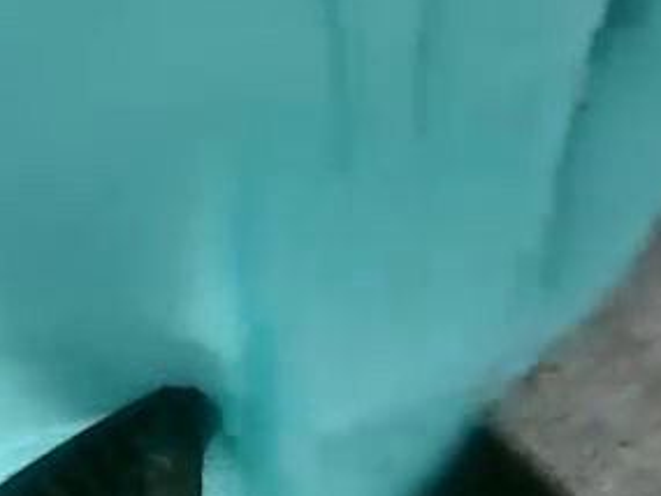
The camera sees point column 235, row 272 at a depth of 5in.
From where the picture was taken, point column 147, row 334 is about 5in away.
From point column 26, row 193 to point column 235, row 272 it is 1in.
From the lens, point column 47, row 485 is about 4in away.
